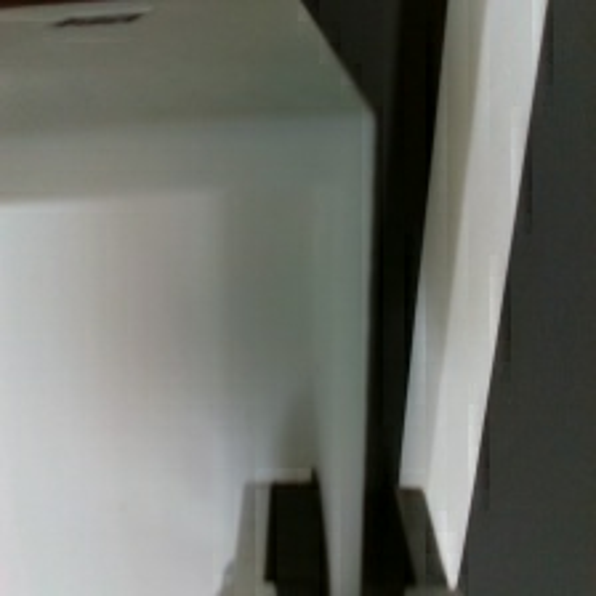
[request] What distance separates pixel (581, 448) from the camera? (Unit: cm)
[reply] Along the camera's viewing axis, pixel (581, 448) is 21.9 cm out.
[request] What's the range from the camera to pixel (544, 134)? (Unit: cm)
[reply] The camera sees pixel (544, 134) at a depth of 17.8 cm.
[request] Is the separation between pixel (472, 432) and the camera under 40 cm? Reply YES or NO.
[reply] YES
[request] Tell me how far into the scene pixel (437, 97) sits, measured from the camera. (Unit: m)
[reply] From where the picture was taken, pixel (437, 97) is about 0.169 m away.
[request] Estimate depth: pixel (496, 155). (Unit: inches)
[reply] Along the camera's viewing axis, pixel (496, 155) is 5.9 in out.
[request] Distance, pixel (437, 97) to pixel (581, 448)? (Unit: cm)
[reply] Pixel (437, 97) and pixel (581, 448) are 13.7 cm apart.
